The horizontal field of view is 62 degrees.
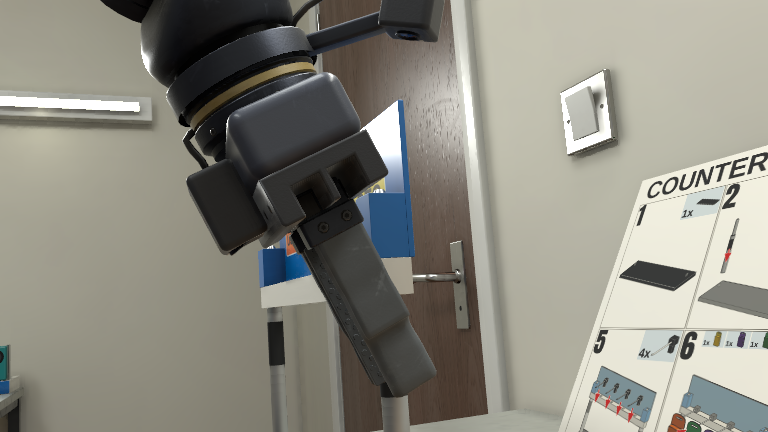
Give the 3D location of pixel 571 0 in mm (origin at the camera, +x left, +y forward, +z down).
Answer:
(-239, 814, -275)

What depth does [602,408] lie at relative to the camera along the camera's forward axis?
53.2 cm

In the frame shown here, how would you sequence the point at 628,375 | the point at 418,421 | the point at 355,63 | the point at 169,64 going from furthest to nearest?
the point at 355,63, the point at 418,421, the point at 628,375, the point at 169,64

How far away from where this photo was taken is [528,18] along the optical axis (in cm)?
90.2

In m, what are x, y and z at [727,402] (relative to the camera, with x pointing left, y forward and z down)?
(-0.230, 0.429, 0.125)

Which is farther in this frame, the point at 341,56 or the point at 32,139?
the point at 32,139

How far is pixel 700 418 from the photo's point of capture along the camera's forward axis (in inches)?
17.38

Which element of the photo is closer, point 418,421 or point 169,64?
point 169,64

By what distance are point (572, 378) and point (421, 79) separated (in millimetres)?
650

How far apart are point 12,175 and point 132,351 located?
25.26 inches

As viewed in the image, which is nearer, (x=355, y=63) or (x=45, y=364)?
(x=355, y=63)

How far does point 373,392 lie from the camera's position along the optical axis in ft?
4.943

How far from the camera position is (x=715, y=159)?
2.031ft

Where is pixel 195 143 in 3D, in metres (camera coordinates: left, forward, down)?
(0.631, 2.140, -0.243)

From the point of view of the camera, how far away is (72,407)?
1.889 m

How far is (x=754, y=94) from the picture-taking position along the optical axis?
58.0 centimetres

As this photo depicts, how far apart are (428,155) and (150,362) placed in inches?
49.47

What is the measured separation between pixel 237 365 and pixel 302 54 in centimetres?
193.4

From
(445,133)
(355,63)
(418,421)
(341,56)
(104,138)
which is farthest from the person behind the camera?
(104,138)

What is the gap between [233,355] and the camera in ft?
6.823

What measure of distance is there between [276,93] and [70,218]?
1956 mm

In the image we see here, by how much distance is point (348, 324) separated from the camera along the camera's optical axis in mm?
307

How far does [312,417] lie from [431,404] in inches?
35.27
